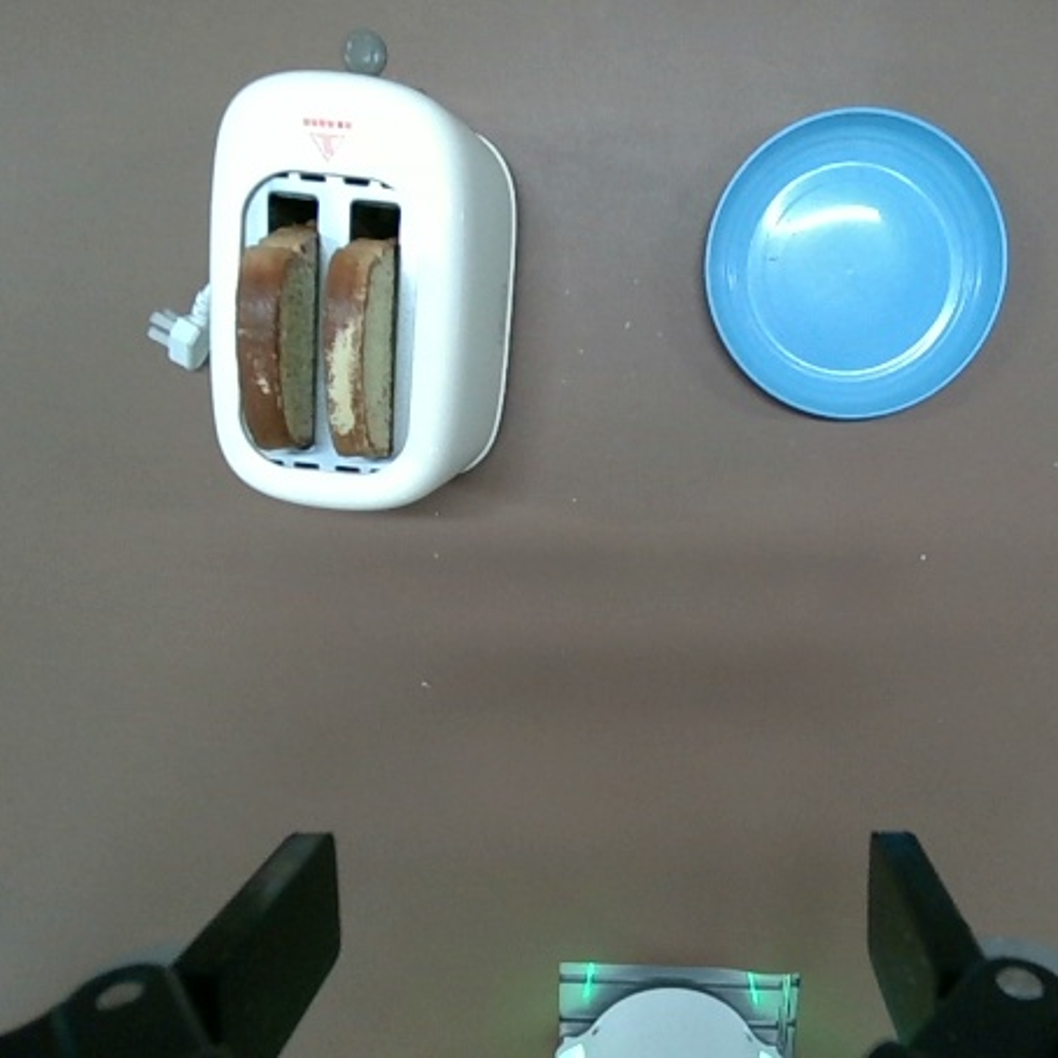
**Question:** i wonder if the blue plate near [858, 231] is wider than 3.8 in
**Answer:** Yes

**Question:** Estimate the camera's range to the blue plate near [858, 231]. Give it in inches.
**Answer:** 23.8 in

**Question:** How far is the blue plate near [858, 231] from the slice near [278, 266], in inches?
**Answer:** 14.5 in

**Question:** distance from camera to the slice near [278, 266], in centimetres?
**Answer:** 41.4 cm

